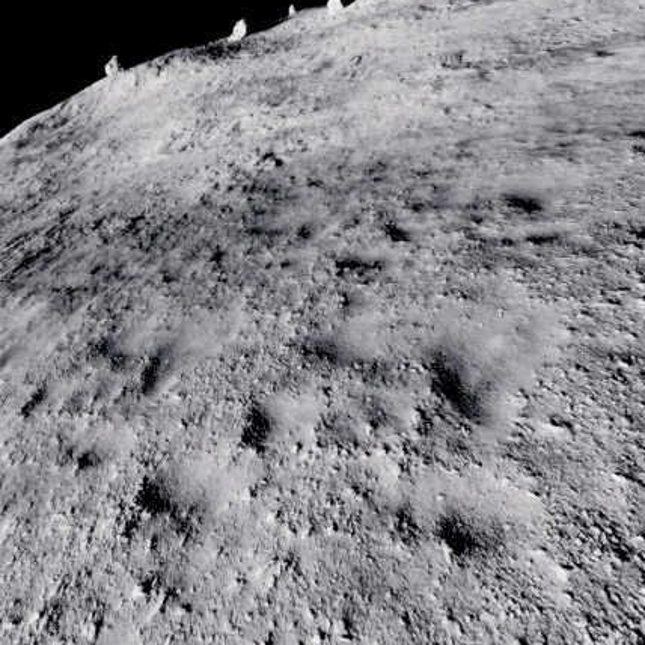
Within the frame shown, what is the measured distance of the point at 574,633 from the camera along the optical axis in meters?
2.52

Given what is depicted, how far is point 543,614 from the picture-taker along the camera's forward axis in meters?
2.65

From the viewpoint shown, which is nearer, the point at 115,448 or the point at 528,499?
the point at 528,499

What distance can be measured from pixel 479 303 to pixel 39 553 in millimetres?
4735

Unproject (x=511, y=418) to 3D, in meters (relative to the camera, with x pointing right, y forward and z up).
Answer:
(1.49, 3.75, -0.73)

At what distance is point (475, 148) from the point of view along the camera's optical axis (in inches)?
413

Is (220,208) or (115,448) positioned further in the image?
(220,208)

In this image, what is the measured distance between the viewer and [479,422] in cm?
385

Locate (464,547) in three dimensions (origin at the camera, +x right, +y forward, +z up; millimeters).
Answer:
(900, 3105, -1385)

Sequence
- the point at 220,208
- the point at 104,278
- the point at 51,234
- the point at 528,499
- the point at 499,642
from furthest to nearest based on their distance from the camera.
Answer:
the point at 51,234, the point at 220,208, the point at 104,278, the point at 528,499, the point at 499,642

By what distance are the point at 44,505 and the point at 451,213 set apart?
21.4ft

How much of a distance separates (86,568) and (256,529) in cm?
149

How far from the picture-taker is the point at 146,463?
5084 mm

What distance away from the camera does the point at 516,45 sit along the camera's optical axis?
61.1ft

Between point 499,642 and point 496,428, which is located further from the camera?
point 496,428

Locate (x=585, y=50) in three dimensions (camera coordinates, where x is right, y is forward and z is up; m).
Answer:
(8.89, 14.75, 9.20)

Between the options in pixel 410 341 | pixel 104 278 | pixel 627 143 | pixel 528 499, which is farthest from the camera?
pixel 104 278

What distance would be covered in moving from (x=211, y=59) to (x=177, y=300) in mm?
59955

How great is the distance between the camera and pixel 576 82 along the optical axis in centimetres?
1231

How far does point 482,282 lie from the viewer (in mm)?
5523

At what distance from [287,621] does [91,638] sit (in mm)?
1488

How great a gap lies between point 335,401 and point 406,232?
12.6 feet

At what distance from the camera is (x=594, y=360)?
12.7 ft
